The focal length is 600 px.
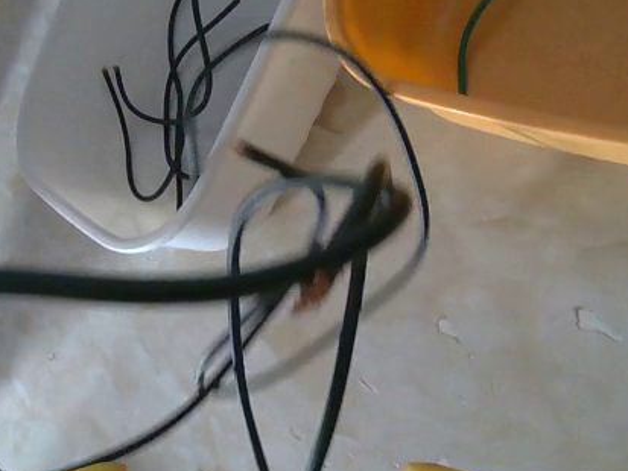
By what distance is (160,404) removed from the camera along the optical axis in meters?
0.32

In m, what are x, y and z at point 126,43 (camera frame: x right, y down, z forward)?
(-0.113, -0.116, 0.358)

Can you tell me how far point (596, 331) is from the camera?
216 mm

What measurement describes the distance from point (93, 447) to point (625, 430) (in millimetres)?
275

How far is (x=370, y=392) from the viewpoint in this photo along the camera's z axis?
0.836 ft

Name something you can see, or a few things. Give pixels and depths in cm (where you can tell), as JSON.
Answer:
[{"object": "black cable", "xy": [345, 351]}, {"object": "white tray", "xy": [64, 96], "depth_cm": 33.5}]

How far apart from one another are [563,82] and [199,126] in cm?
18.8

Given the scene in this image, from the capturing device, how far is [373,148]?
0.28m

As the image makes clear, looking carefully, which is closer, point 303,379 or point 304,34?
point 304,34

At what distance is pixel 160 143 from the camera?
1.155 ft

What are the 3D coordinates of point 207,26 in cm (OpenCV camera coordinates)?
(-6.2, -12.1, 34.7)

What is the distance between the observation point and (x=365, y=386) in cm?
25.6

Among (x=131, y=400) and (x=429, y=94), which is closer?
(x=429, y=94)

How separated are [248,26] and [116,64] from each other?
0.284 feet

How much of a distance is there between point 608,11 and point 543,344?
0.12m

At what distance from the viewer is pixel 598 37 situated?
0.765 ft

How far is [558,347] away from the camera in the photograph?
221 millimetres

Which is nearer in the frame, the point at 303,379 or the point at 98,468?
the point at 98,468
